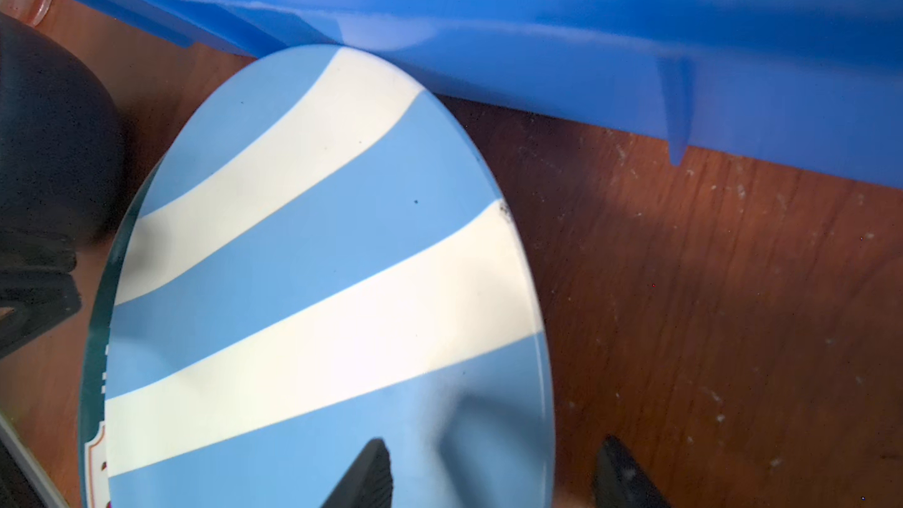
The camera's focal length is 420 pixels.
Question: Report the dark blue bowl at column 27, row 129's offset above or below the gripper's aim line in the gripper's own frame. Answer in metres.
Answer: Up 0.04m

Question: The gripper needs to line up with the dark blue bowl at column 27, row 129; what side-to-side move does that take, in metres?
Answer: Left 0.21m

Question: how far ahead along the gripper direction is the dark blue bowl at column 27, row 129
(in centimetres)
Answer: 13cm

